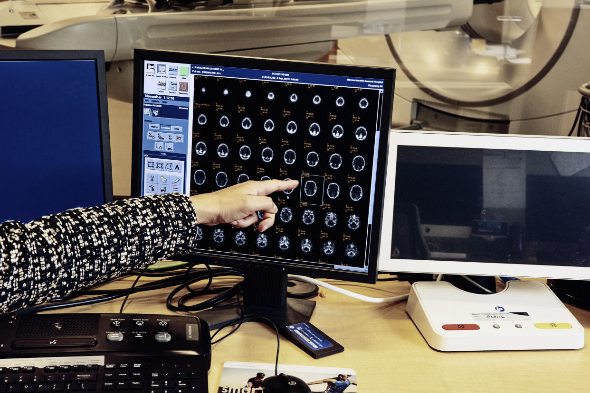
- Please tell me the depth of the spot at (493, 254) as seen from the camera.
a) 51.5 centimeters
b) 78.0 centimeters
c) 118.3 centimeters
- c
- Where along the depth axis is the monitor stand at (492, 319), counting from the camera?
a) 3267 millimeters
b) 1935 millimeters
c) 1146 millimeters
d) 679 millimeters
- c
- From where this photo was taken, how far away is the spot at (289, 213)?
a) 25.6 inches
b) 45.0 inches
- b
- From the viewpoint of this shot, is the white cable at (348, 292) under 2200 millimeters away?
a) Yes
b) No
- a
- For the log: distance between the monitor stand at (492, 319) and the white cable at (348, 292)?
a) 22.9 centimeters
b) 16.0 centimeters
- a
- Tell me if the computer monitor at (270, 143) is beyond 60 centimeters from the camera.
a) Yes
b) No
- a
